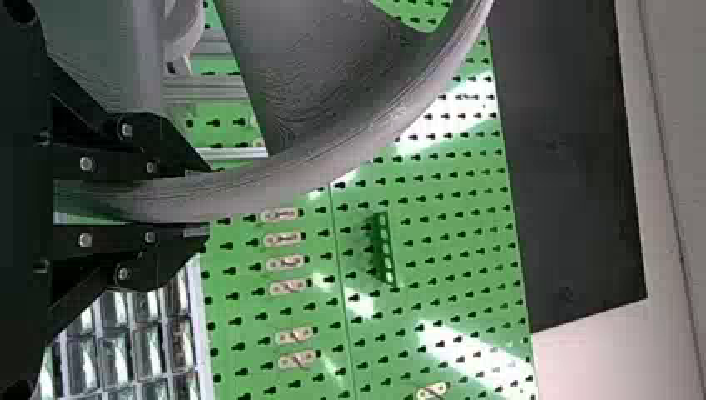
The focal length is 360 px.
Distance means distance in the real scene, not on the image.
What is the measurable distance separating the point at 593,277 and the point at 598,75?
2.233 feet

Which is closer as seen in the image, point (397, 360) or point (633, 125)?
point (397, 360)

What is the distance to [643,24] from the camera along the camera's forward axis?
1.378 m

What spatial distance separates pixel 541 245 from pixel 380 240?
1.917 ft

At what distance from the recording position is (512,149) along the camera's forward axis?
105.9cm

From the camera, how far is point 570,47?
1.176m

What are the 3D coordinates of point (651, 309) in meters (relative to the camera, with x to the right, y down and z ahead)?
(1.072, 0.382, 1.283)

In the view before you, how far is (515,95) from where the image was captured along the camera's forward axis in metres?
1.077

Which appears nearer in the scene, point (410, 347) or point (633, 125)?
point (410, 347)

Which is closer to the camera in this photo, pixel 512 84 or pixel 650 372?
pixel 512 84

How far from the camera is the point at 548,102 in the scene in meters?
1.124

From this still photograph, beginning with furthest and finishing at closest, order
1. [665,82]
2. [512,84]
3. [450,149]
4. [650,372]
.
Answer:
[665,82] → [650,372] → [512,84] → [450,149]

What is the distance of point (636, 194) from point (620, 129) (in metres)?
0.258

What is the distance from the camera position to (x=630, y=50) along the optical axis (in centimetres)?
135.4

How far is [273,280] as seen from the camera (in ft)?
2.418

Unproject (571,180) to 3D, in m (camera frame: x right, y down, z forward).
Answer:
(0.692, -0.072, 1.139)

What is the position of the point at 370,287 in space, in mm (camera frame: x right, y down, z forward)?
(35, 188, 807)

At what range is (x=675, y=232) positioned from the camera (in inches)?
53.73

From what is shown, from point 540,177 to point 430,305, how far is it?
0.557 m

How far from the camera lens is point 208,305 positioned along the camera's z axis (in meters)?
0.694

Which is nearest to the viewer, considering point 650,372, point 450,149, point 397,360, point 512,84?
point 397,360

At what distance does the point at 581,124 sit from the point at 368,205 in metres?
0.839

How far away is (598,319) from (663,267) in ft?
1.299
